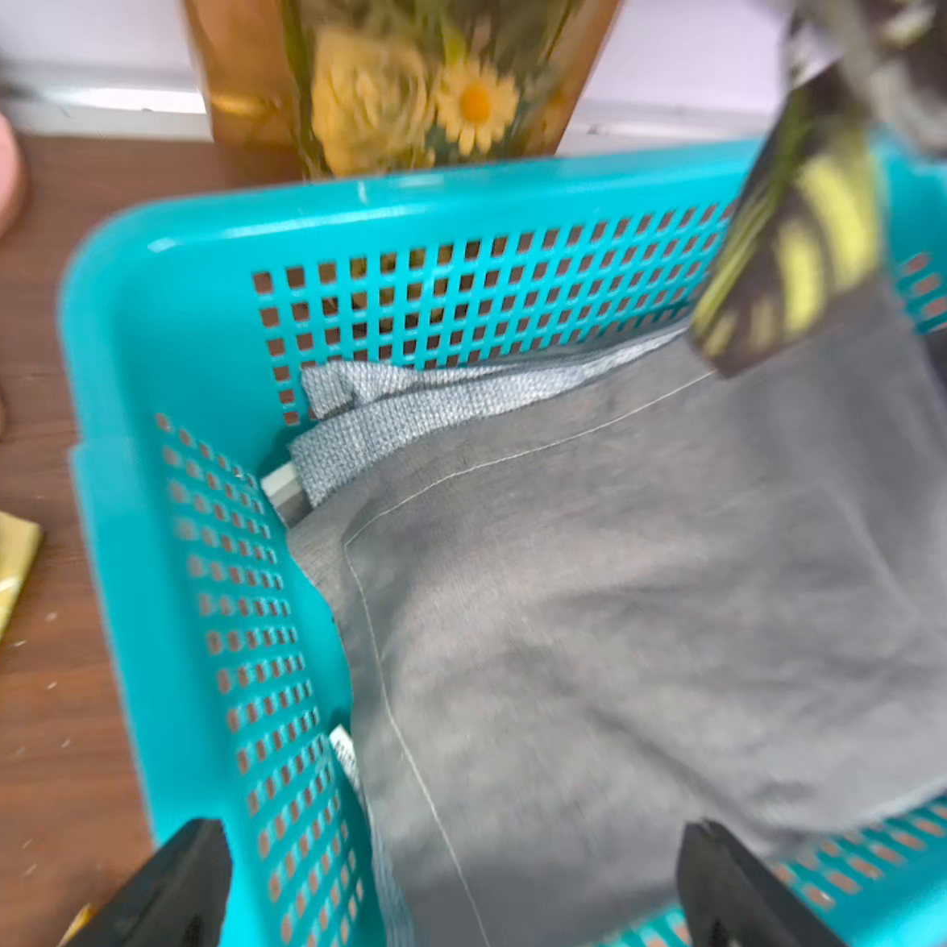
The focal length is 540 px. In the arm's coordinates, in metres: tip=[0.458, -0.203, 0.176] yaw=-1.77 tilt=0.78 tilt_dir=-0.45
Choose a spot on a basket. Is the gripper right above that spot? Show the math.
Basket: pixel (481, 263)
Going straight down, the gripper lands at: (383, 732)
Error right in the picture ≈ 0.025 m
Error up in the picture ≈ 0.156 m
Picture right, in the arm's axes = (cos(yaw), sin(yaw)) = (cos(-1.77), sin(-1.77)) = (-0.198, -0.980)
Picture up, in the arm's axes = (-sin(yaw), cos(yaw)) = (0.980, -0.198)
Move = error right · picture right + error up · picture up = 0.025 · (-0.198, -0.980) + 0.156 · (0.980, -0.198) = (0.148, -0.055) m
Goal = tip + move = (0.458, -0.203) + (0.148, -0.055) = (0.606, -0.258) m
Length of the move = √(0.148² + (-0.055)²) = 0.158 m
Lined up (within 0.02 m)? 0.158 ≥ 0.02, so no
